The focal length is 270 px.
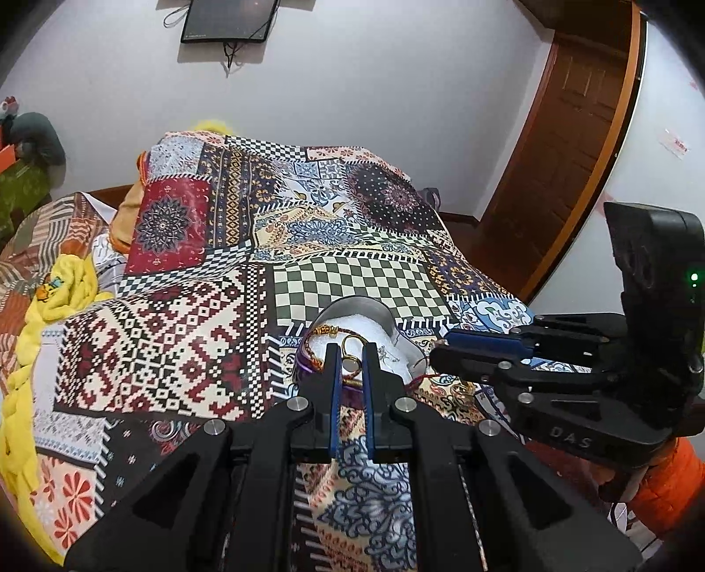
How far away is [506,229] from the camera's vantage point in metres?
1.795

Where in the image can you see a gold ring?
(350, 347)

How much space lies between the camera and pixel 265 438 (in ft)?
0.208

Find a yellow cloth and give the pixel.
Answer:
[48, 308]

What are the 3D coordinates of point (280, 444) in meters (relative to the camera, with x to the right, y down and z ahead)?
(-0.020, 0.043, 0.062)

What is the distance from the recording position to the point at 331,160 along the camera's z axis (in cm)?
70.4

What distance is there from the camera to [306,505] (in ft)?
0.408

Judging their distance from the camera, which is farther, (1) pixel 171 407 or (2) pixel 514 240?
(2) pixel 514 240

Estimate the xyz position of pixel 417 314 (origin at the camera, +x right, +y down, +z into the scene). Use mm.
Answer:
(71, 34, 295)

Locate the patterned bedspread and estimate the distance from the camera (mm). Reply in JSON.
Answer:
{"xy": [176, 334], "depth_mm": 189}

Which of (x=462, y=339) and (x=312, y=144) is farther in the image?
(x=312, y=144)

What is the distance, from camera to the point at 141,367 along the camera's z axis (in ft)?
0.511

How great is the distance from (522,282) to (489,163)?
96.4cm

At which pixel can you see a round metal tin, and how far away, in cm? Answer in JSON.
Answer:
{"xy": [375, 310], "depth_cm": 24.5}

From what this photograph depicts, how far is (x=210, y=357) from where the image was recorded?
0.631 feet

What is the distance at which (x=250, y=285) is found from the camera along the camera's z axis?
0.839ft

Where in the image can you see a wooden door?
(568, 145)

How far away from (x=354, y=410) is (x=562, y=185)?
1.900 meters

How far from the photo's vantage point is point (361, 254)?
0.337 meters

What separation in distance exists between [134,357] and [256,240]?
0.312 meters

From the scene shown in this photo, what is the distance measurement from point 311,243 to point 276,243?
0.295ft

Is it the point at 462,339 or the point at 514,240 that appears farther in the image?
the point at 514,240
